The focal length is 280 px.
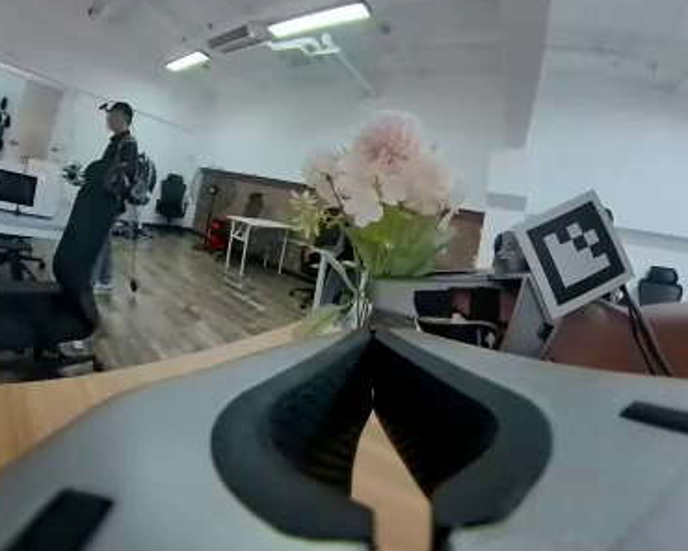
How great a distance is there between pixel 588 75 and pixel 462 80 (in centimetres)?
147.3

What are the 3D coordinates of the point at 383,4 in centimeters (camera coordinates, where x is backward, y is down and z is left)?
(-189.7, -260.3, -36.4)

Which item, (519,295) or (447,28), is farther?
(447,28)

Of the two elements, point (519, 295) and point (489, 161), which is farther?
point (489, 161)

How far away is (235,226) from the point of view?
148.69 inches

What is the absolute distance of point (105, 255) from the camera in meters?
2.07

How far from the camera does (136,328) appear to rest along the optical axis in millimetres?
1883

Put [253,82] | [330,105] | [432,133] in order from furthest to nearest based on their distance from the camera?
[253,82], [330,105], [432,133]

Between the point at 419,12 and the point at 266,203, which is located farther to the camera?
the point at 266,203

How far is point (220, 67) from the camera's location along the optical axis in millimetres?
3762

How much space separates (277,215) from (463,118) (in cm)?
292.2

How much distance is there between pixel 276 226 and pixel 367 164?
12.359ft

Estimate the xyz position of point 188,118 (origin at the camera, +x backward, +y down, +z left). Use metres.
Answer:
(-4.627, -2.934, 3.186)

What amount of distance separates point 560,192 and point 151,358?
3.67 meters

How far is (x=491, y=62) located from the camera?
2222mm

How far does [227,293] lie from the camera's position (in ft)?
9.90

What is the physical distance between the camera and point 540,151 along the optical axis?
230.6 cm

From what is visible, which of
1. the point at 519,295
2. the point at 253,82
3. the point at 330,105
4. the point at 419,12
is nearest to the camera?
the point at 519,295

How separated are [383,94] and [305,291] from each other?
8.968ft

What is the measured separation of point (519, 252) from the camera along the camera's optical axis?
0.18 meters

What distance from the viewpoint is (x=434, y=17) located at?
188.7cm

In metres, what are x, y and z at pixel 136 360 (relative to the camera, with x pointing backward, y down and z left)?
(-1.561, 0.574, 1.241)

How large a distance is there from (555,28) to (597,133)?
3.817 feet
